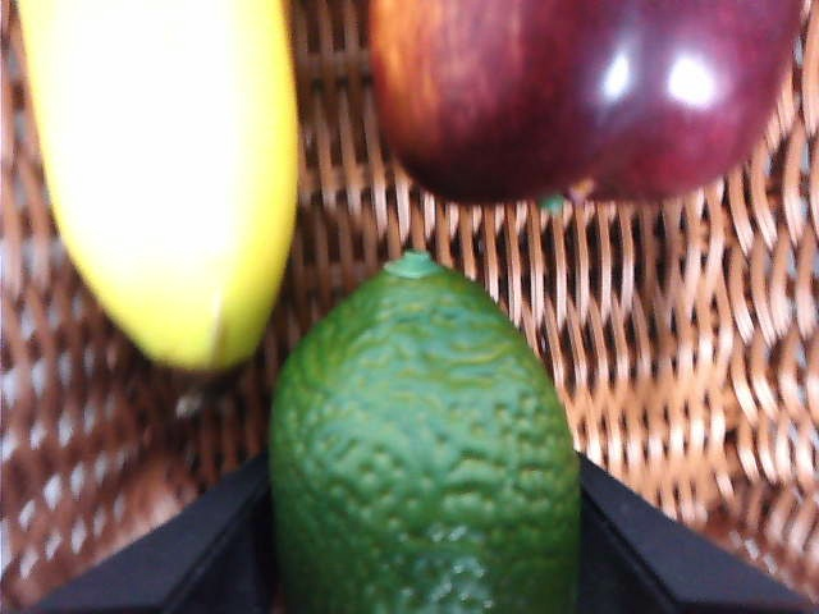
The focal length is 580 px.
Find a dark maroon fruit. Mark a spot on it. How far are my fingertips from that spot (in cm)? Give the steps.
Where the fingertips would meet: at (423, 447), depth ≈ 12.3 cm
Dark maroon fruit: at (588, 90), depth ≈ 7.6 cm
Forward = object depth - fingertip depth = 7.6 - 12.3 = -4.7 cm
Right of the fingertips ≈ 2.1 cm
Down from the fingertips ≈ -5.8 cm
Total distance = √(forward² + right² + down²) = √((-4.7)² + 2.1² + (-5.8)²) = 7.8 cm
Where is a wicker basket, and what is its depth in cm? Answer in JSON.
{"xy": [678, 384], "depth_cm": 14.1}
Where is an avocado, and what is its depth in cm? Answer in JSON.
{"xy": [421, 435], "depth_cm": 7.6}
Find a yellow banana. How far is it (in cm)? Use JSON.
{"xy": [166, 168], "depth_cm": 8.9}
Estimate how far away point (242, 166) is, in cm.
9.2
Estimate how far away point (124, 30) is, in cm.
8.4
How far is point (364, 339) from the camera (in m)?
0.086
